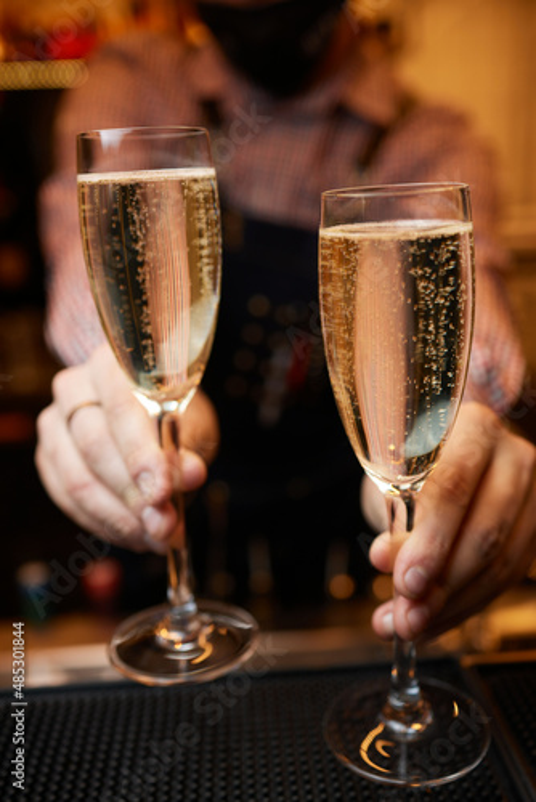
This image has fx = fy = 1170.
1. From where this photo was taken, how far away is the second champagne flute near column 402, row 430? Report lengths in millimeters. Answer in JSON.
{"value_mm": 478}
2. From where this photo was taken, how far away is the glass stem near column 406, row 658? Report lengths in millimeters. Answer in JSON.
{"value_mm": 498}
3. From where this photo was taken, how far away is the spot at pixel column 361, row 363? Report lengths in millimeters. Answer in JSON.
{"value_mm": 475}
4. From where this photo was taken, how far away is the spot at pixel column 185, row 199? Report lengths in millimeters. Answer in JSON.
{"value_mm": 515}
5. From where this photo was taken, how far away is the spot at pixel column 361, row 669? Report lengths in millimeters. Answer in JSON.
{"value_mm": 544}
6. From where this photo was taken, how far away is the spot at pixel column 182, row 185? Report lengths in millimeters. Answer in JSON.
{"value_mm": 514}
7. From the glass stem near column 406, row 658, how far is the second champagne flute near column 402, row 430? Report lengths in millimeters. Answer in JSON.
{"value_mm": 100}
